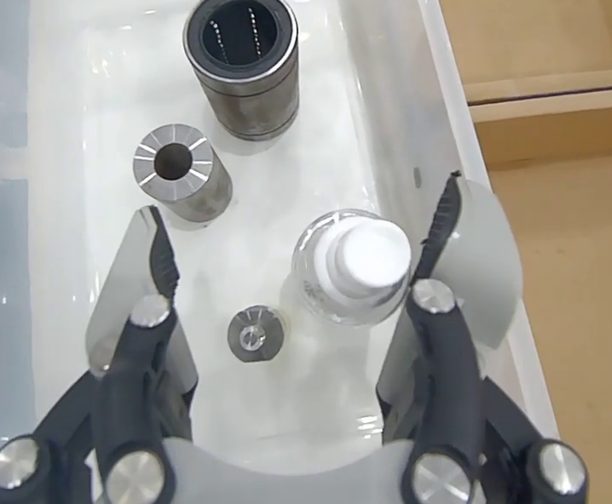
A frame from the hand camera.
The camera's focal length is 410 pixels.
The Euclidean distance from the grey slotted bushing at (181, 170) to the small steel collar at (254, 334) measures 9 centimeters.
The Euclidean distance from the point at (33, 144) to the point at (603, 64) measures 36 centimeters.
The Euclidean distance from the point at (35, 200) to the point at (469, 133) measures 24 centimeters.
The Euclidean distance from the point at (585, 243) to the point at (436, 151) measures 13 centimeters.
Seen from the camera, the point at (469, 133) lies at a depth of 13 centimeters.
The range from the camera to the grey slotted bushing at (181, 170) is 20 centimeters.
Between the point at (35, 200) and the small steel collar at (254, 334), the more distant from the lens is the point at (35, 200).
